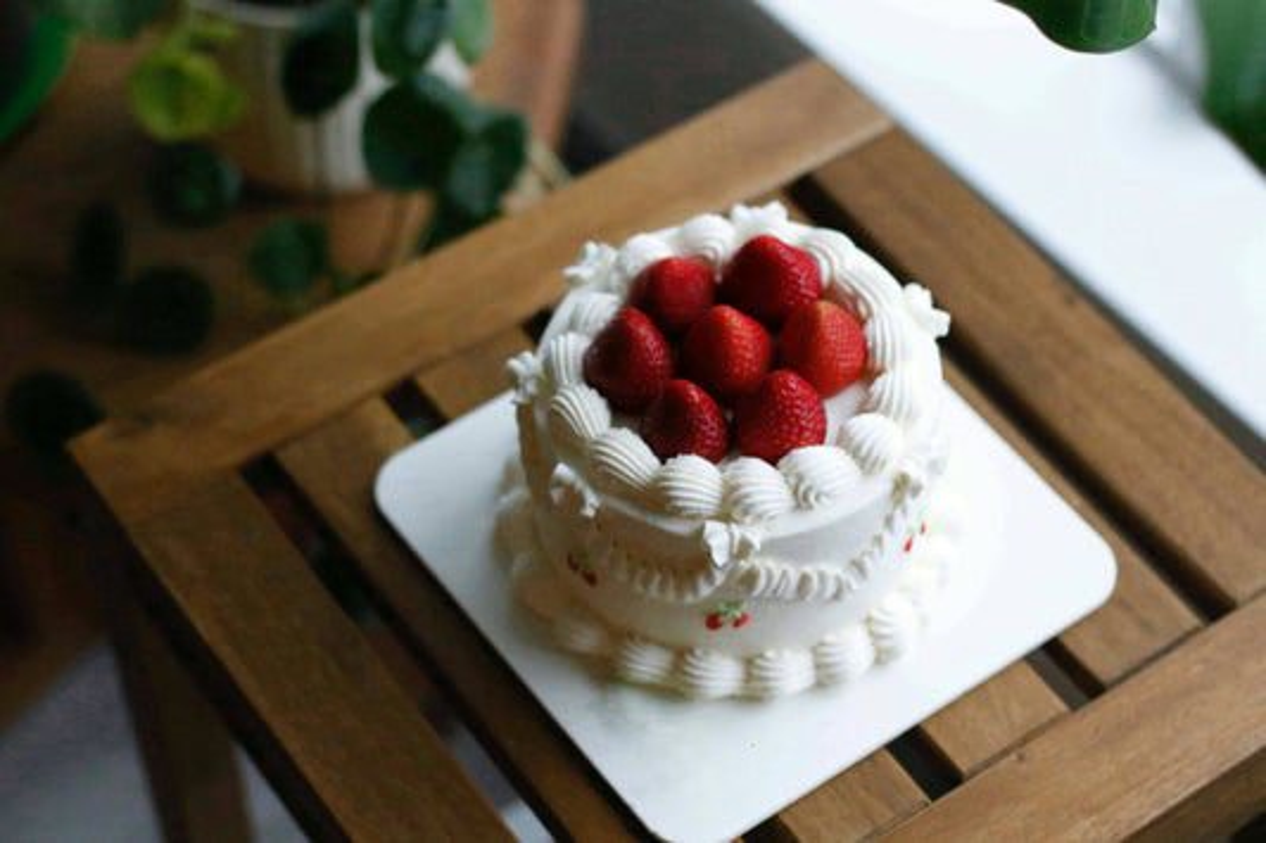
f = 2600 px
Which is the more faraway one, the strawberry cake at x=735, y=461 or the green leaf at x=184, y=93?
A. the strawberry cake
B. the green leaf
B
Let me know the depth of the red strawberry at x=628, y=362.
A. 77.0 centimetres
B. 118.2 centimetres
A
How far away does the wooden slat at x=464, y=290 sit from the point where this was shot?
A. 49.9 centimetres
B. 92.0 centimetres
B
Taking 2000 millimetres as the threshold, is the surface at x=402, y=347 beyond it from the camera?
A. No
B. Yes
A
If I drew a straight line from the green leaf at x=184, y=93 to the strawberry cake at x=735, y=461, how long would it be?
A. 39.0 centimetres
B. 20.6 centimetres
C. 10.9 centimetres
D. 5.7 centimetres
A
